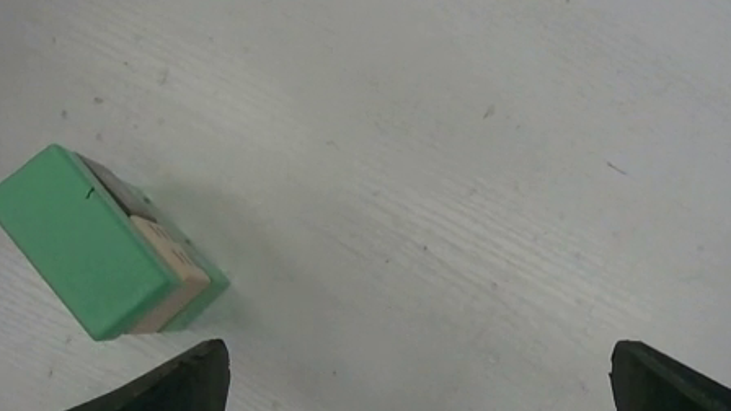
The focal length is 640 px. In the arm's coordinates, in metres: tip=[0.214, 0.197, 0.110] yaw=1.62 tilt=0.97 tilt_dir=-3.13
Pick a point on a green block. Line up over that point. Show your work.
Green block: at (115, 260)
Spot straight below the gripper: (411, 335)
Gap right in the picture ≈ -0.094 m
Gap up in the picture ≈ 0.025 m
Picture right, in the arm's axes = (cos(yaw), sin(yaw)) = (cos(1.62), sin(1.62)) = (-0.049, 0.999)
Picture up, in the arm's axes = (-sin(yaw), cos(yaw)) = (-0.999, -0.049)
Move = gap right × picture right + gap up × picture up = -0.094 × (-0.049, 0.999) + 0.025 × (-0.999, -0.049) = (-0.020, -0.095) m
Goal = tip + move = (0.214, 0.197) + (-0.020, -0.095) = (0.194, 0.102) m
Length of the move = √((-0.020)² + (-0.095)²) = 0.097 m
Lined up before the move (within 0.02 m)? 0.097 ≥ 0.02, so no
